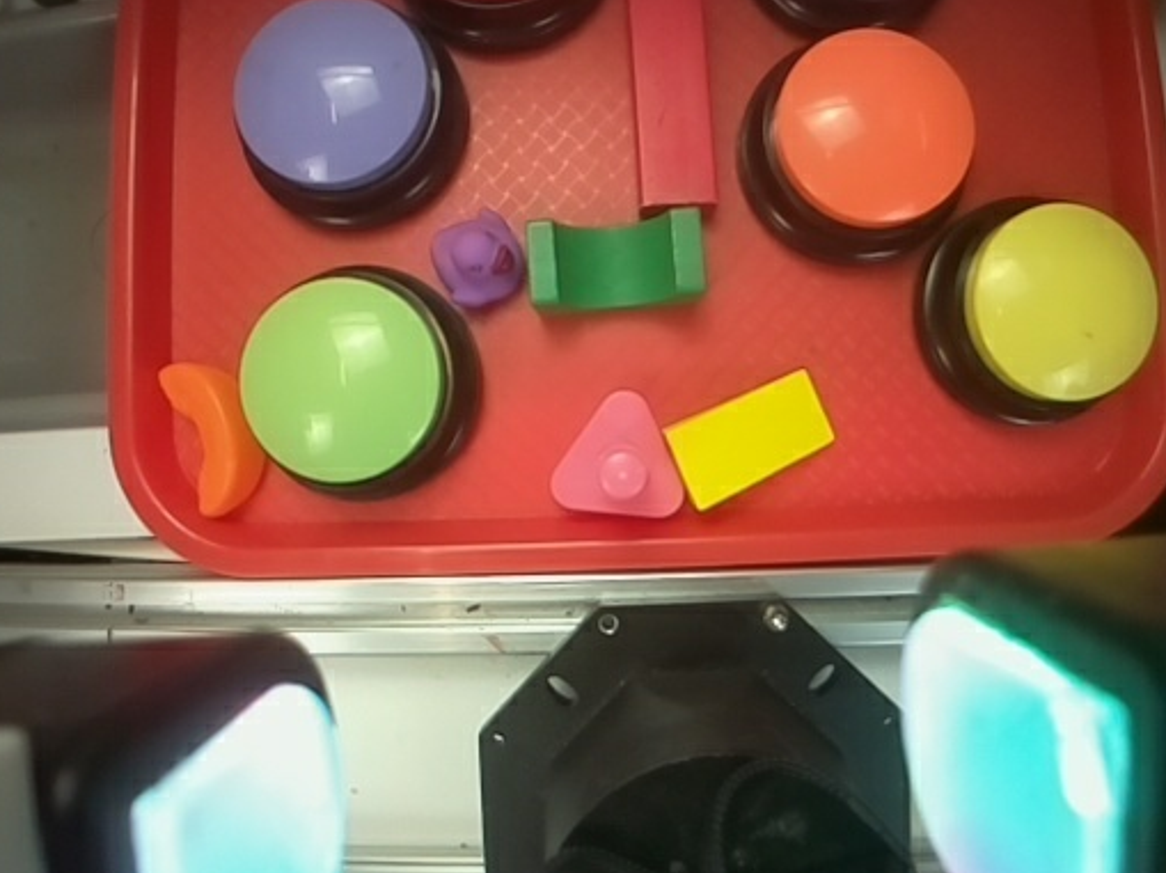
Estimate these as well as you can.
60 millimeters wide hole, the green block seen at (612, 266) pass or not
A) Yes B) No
A

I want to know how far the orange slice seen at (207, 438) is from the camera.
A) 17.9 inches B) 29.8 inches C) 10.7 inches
C

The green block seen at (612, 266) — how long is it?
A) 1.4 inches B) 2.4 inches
B

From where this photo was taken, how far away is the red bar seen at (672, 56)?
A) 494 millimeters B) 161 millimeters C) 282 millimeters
C

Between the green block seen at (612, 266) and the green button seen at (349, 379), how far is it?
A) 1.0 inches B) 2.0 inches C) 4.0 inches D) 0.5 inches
C

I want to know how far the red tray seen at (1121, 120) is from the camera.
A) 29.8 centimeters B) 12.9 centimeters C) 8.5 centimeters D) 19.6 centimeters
A

